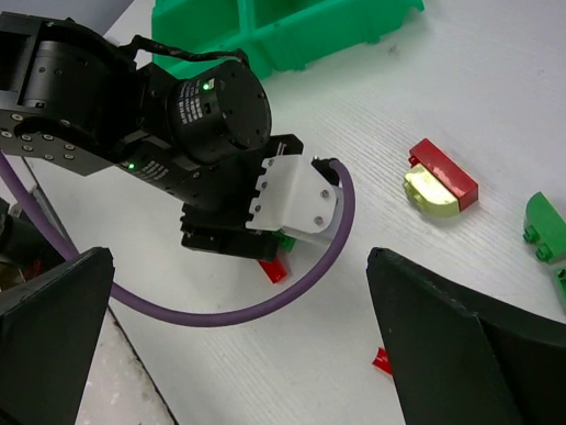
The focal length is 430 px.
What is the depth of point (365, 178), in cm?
43.3
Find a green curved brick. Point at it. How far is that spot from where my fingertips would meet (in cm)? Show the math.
Where the fingertips would meet: pixel (237, 256), depth ≈ 14.9 cm
Green curved brick: pixel (546, 231), depth ≈ 31.7 cm
Forward = object depth − fingertip depth = 31.7 − 14.9 = 16.8 cm
Right of the fingertips ≈ 22.9 cm
Down from the fingertips ≈ 0.6 cm
Straight-line distance = √(forward² + right² + down²) = √(16.8² + 22.9² + 0.6²) = 28.4 cm
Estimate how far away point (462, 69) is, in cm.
42.8
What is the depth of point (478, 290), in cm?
35.1
